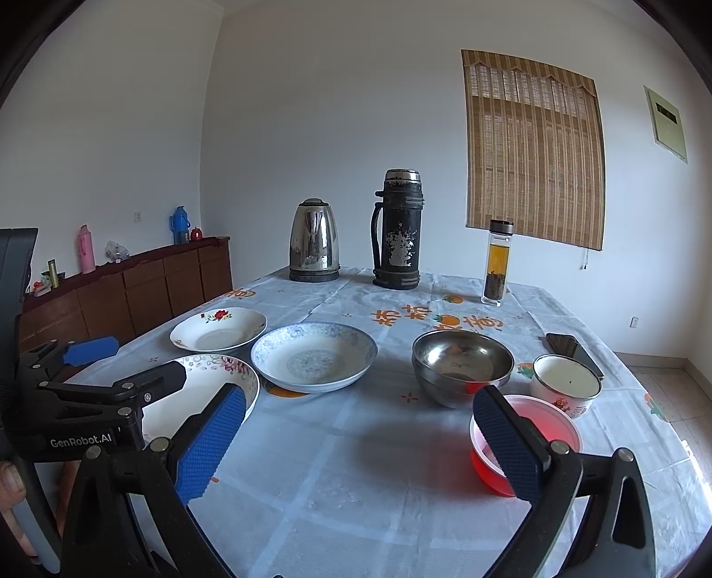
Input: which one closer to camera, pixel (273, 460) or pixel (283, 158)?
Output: pixel (273, 460)
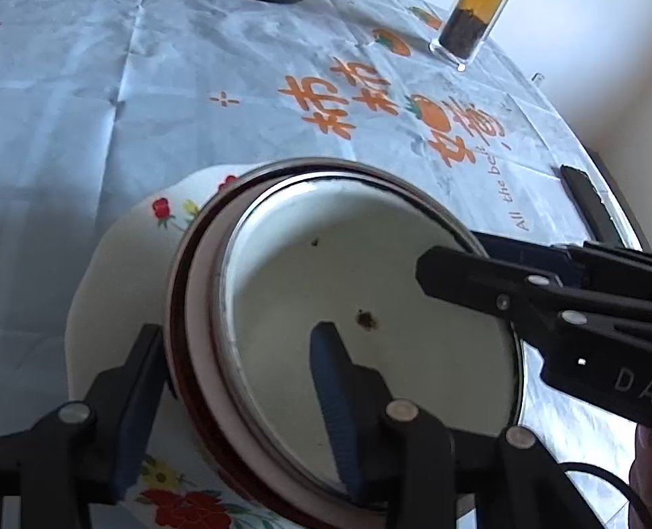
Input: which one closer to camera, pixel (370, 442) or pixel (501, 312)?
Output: pixel (370, 442)
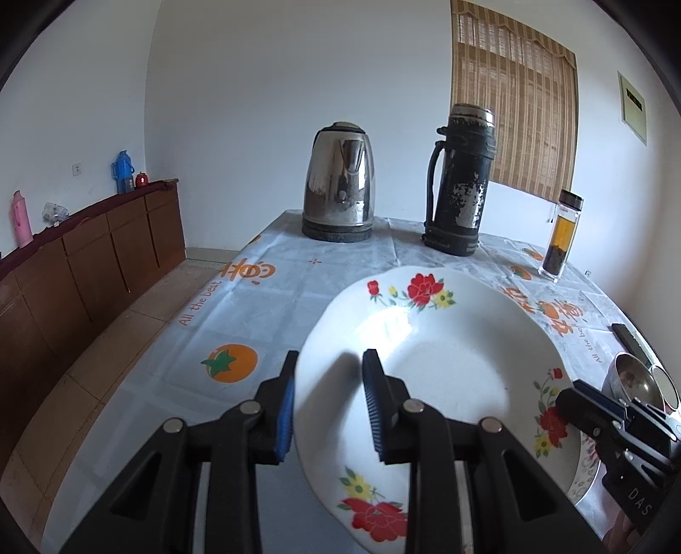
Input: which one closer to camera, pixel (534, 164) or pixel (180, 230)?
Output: pixel (534, 164)
